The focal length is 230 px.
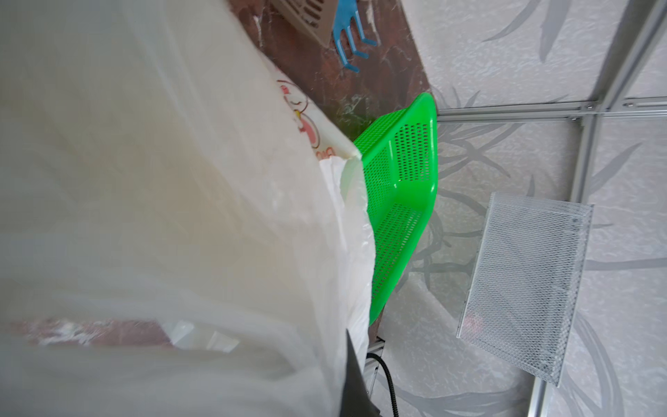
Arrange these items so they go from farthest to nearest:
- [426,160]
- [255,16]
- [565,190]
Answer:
[565,190], [426,160], [255,16]

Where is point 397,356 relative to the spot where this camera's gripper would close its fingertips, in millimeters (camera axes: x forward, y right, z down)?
(615, 199, 372)

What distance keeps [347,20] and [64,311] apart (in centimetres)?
45.1

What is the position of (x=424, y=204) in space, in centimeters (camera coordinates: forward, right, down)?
(55.7, 22.0, -0.7)

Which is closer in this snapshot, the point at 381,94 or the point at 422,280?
the point at 381,94

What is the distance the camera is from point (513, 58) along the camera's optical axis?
555 mm

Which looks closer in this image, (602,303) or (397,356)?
(602,303)

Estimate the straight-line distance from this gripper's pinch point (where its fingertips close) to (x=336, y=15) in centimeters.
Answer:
39.6

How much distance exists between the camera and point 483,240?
1.850ft

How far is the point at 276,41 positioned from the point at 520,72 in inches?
24.77

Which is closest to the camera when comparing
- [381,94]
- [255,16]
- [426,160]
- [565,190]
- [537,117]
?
[255,16]

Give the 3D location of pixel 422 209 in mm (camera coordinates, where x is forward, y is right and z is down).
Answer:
(552, 214, 5)

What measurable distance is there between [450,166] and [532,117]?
238mm

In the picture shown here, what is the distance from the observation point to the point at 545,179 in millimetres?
621

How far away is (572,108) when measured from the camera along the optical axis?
1.971 feet

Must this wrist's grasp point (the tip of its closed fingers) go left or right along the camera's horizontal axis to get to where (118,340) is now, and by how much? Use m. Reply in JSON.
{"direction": "left", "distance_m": 0.193}

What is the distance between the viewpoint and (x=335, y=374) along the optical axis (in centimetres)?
7.0

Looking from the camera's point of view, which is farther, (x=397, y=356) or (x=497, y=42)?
(x=397, y=356)

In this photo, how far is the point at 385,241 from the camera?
1.669 feet

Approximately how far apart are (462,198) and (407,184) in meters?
0.265

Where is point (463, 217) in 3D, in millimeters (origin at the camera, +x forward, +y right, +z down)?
(709, 399, 27)

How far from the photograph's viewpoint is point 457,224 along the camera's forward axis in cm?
71.2

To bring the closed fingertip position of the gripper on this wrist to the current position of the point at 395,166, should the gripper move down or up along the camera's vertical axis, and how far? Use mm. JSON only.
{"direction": "up", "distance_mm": 142}

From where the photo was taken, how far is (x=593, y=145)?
56.5 centimetres

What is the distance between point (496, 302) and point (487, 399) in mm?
221

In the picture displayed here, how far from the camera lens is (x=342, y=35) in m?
0.365

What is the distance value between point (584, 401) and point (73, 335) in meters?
0.853
